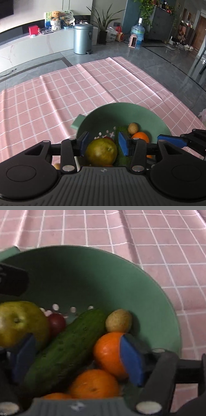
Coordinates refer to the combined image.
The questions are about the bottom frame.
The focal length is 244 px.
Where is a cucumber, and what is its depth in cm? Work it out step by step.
Location: (66, 351)
Edge pixels: (52, 339), (81, 368)
Size in pixels = sqrt((81 - 52)^2 + (368 - 339)^2) = 41 px
Actual size ≈ 3.8 cm
Depth = focal length * actual size / size in pixels = 244 * 3.8 / 41 = 22.6 cm
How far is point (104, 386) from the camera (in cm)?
19.0
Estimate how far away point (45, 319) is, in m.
0.221
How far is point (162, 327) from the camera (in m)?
0.201
